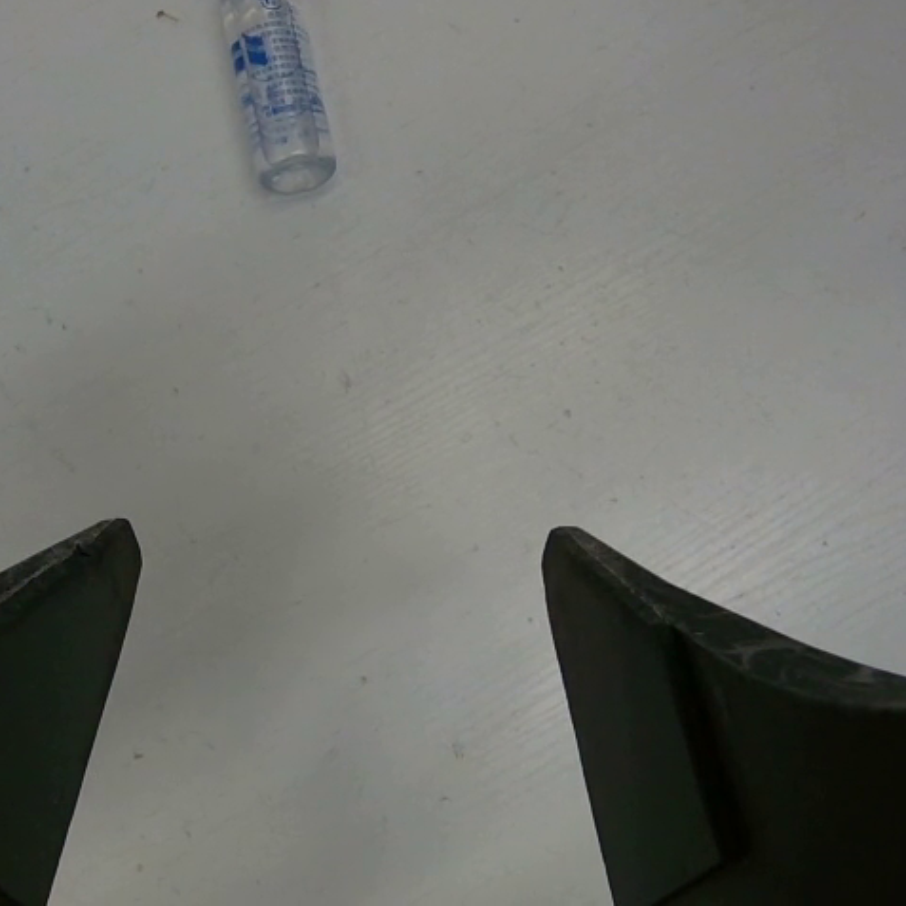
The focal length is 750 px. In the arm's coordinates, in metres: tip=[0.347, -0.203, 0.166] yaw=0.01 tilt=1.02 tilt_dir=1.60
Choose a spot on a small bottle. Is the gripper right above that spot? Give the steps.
Small bottle: pixel (266, 33)
Spot straight below the gripper: (366, 549)
Error right in the image ≈ -0.039 m
Error up in the image ≈ 0.204 m
Image right, in the arm's axes = (cos(yaw), sin(yaw)) = (cos(0.01), sin(0.01)) = (1.000, 0.010)
Image up, in the arm's axes = (-sin(yaw), cos(yaw)) = (-0.010, 1.000)
Move = error right × image right + error up × image up = -0.039 × (1.000, 0.010) + 0.204 × (-0.010, 1.000) = (-0.041, 0.204) m
New position = tip + move = (0.347, -0.203) + (-0.041, 0.204) = (0.306, 0.001) m
Distance to move = √((-0.041)² + 0.204²) = 0.208 m
Lined up (within 0.02 m)? 0.208 ≥ 0.02, so no
